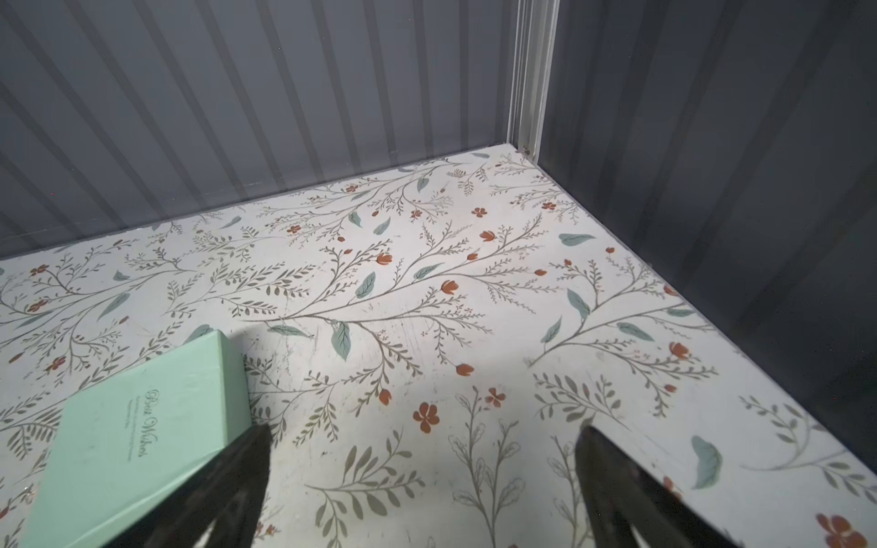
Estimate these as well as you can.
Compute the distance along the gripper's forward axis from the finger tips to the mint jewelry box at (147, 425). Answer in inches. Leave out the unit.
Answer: 2.3
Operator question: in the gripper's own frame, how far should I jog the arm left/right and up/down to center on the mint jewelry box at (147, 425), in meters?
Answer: 0.162 left and 0.067 down
